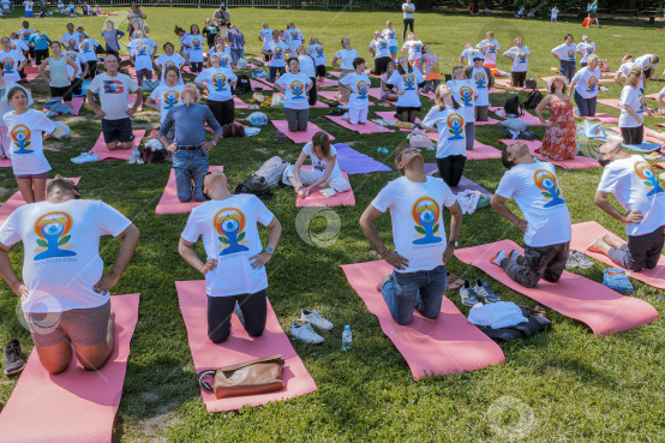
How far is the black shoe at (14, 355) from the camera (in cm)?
517.8
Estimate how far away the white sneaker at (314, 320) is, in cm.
591.8
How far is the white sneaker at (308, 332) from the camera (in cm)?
569.1
